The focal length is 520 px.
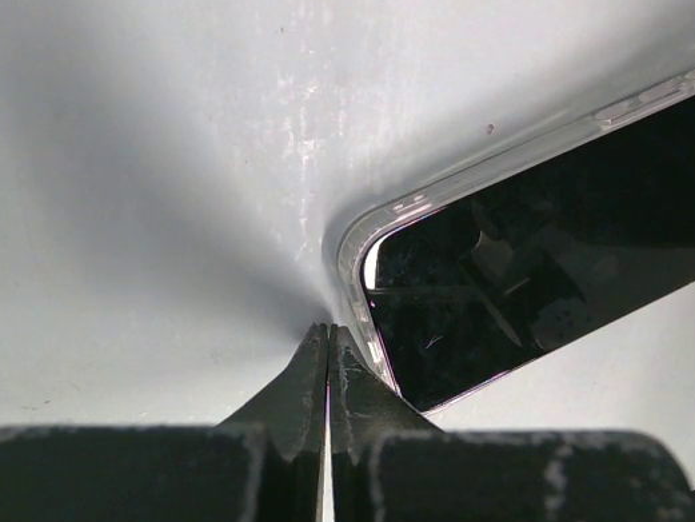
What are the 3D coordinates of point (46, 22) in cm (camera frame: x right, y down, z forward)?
(-5.5, -4.4, 9.3)

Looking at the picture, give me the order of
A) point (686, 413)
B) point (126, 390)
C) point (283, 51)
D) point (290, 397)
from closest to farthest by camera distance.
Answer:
point (290, 397) < point (283, 51) < point (126, 390) < point (686, 413)

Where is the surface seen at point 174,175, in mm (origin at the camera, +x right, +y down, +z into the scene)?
(-39, -19, 114)

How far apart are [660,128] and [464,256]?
0.069 m

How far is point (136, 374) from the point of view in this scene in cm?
13.2

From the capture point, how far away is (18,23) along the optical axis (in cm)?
9.1

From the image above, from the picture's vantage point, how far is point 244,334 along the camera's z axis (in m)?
0.139

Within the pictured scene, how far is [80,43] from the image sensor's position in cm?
9.7

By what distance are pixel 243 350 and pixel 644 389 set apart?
7.59 inches

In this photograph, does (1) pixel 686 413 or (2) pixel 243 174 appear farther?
(1) pixel 686 413

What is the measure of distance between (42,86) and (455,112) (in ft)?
0.306

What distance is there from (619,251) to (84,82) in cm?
15.9

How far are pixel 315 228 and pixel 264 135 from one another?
28mm

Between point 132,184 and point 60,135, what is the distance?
1.7 centimetres

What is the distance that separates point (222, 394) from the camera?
0.144m

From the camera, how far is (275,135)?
0.119 m

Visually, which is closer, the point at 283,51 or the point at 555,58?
the point at 283,51

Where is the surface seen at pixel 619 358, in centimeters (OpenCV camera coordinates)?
(11.3, 4.0, 21.5)

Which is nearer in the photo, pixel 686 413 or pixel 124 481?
pixel 124 481

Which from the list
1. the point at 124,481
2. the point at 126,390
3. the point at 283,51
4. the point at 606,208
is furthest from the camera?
the point at 606,208

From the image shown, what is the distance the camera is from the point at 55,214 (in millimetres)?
108

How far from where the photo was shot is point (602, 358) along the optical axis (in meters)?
0.209

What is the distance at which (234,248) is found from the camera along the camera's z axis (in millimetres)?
127
